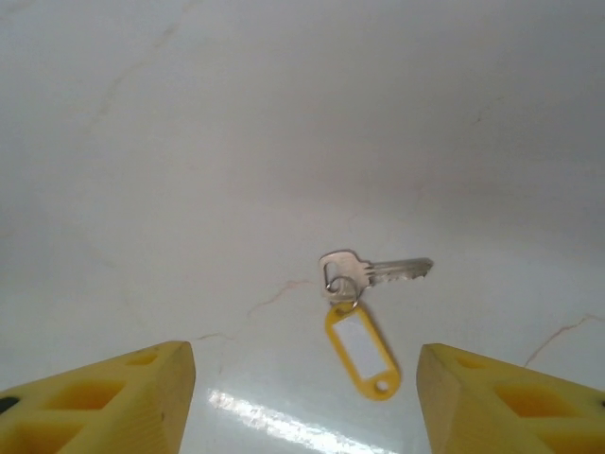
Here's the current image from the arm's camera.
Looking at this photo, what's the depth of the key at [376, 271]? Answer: 17.7 centimetres
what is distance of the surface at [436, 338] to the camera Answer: 16.8 centimetres
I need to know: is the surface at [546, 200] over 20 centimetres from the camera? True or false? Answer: False
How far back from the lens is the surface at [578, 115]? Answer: 15.3 centimetres
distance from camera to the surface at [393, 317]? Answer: 17.4 centimetres
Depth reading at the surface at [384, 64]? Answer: 17.9 centimetres
